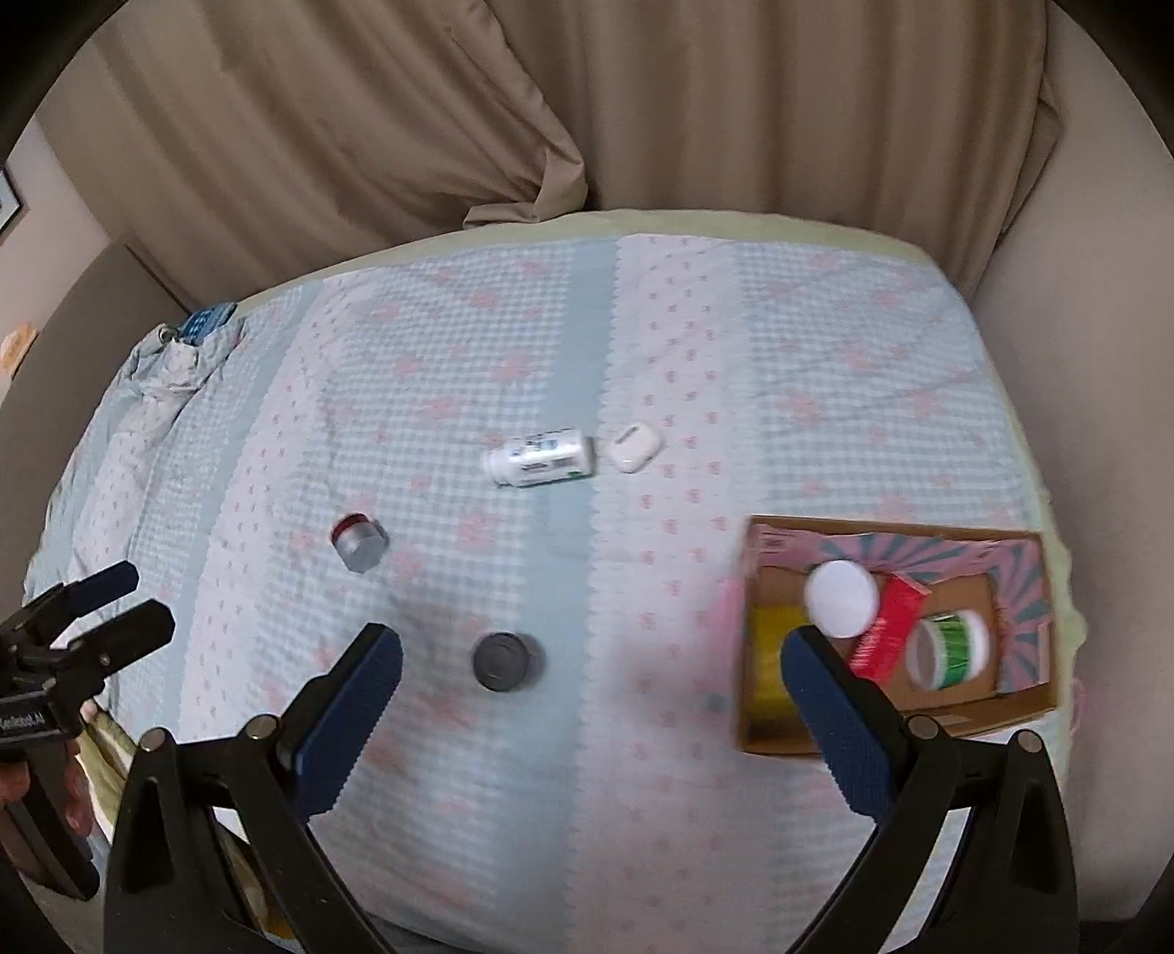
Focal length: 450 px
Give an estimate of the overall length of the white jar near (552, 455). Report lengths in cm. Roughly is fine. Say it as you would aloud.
Eleven centimetres
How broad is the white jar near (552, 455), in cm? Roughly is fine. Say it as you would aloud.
Five centimetres
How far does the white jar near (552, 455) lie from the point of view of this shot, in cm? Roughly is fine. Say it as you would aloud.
Forty-two centimetres
